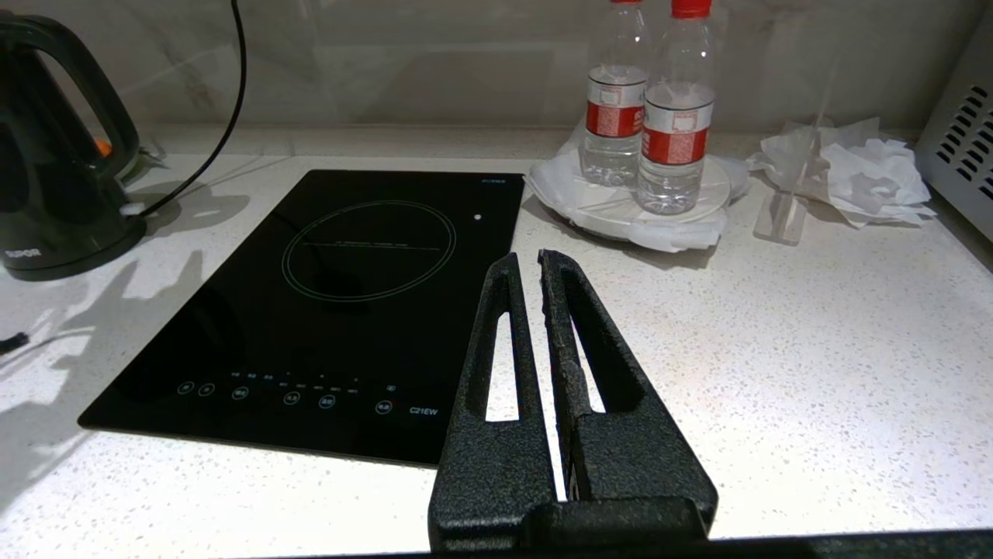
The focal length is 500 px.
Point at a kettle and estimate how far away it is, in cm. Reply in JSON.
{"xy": [46, 155], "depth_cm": 49.2}
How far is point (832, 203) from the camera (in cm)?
53.4
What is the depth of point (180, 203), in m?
0.663
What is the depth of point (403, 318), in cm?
46.0
